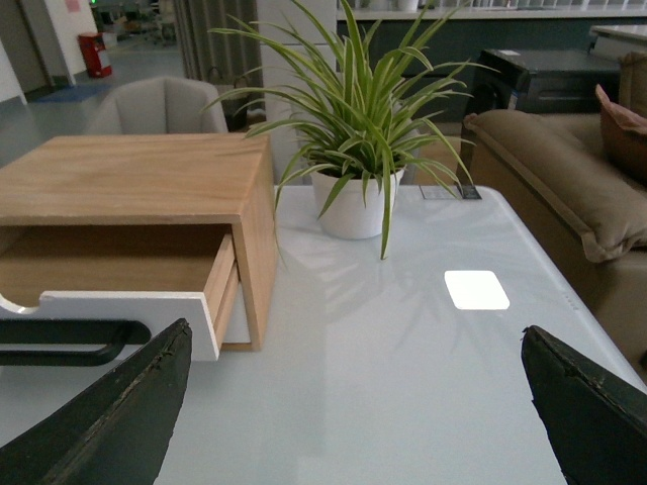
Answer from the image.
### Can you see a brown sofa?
Yes

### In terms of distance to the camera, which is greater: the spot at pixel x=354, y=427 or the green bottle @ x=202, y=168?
Can't see any green bottle

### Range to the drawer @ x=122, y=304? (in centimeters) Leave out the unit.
33.2

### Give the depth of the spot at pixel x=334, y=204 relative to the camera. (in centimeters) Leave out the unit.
71.2

